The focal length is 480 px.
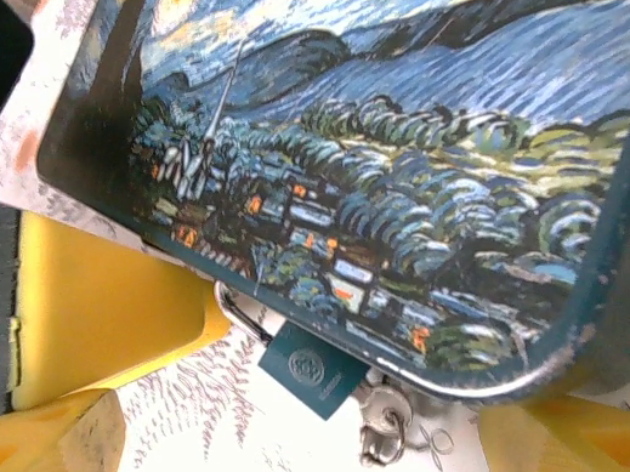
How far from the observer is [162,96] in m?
0.115

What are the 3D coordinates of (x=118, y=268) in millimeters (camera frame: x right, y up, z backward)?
(-38, -6, -91)

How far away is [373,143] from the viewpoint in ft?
0.238

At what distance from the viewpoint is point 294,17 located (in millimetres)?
91

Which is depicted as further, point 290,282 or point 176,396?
point 176,396

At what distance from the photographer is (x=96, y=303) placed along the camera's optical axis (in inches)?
3.42

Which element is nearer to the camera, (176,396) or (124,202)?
(124,202)

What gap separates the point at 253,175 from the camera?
8.8cm

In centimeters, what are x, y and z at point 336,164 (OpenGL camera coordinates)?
(0.3, 1.1, -7.6)

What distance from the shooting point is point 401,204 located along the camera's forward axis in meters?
0.068

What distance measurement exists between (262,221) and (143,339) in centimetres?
3.5

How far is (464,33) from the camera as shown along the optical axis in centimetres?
6.7

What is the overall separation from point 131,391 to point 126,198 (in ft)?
0.434

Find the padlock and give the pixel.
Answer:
(313, 370)

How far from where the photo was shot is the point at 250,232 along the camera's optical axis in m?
0.086

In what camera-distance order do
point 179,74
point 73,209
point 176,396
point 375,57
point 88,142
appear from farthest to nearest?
point 73,209 > point 176,396 > point 88,142 > point 179,74 > point 375,57

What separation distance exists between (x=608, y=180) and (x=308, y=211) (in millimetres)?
42
